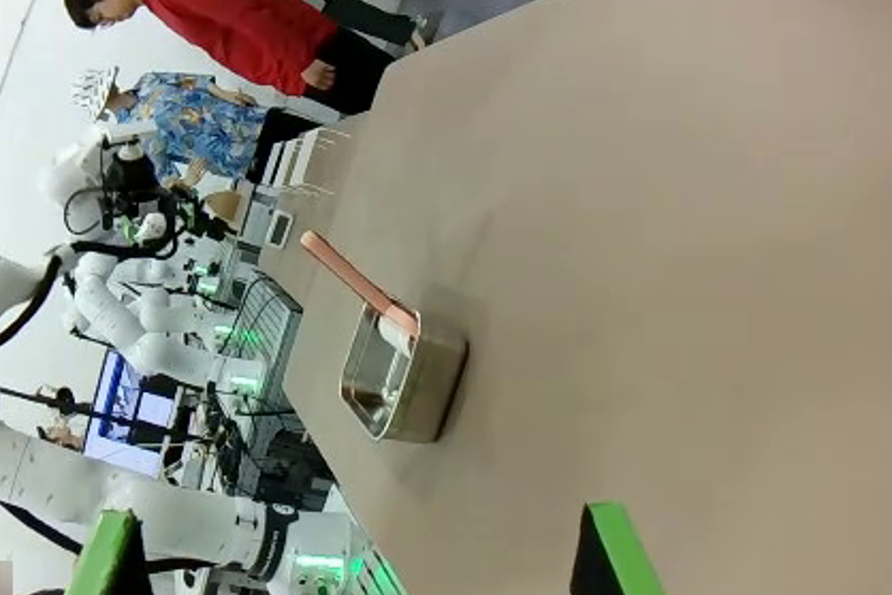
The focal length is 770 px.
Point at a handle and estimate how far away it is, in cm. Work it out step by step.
Location: (312, 242)
Endpoints: (303, 234), (417, 333)
Apparent size = sqrt((417 - 303)**2 + (333 - 234)**2) = 151 px
Physical size ~ 14.6 cm
Depth = focal length * physical size / apparent size = 770 * 14.6 / 151 = 74.5 cm
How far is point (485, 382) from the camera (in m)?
0.655
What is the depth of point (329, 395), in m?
1.054
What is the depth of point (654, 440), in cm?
43.9
